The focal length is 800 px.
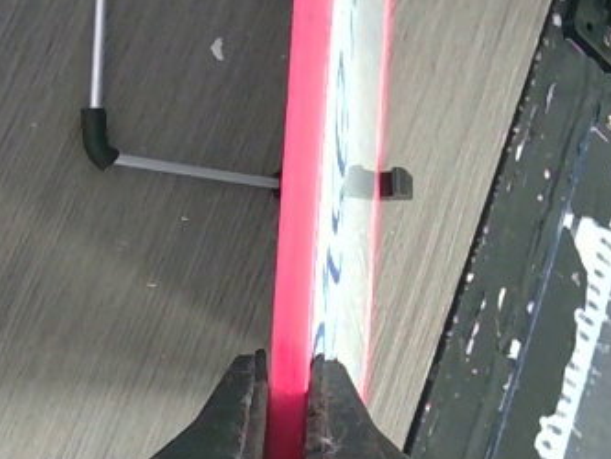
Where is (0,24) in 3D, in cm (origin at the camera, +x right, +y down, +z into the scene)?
(-12.5, -8.3, 32.7)

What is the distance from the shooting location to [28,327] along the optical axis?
32.5 centimetres

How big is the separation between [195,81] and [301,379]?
0.275 m

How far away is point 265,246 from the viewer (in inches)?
15.44

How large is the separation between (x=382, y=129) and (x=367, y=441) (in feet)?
1.112

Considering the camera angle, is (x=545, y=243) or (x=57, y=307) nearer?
(x=57, y=307)

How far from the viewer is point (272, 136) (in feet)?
1.303

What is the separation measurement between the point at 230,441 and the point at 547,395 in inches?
17.52

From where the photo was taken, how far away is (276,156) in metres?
0.398

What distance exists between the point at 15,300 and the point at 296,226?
0.773ft

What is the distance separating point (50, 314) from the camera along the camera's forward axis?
1.085ft

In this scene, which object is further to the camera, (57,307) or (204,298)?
(204,298)

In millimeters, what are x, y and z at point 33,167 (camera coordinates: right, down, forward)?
(-114, -25, 331)

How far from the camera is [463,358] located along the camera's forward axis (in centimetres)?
46.5

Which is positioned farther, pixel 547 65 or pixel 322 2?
pixel 547 65

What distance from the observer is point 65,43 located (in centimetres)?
34.1

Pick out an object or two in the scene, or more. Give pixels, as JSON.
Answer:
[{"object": "thin metal wire stand", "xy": [101, 21]}]

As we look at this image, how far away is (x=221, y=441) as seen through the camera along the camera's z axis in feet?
0.318
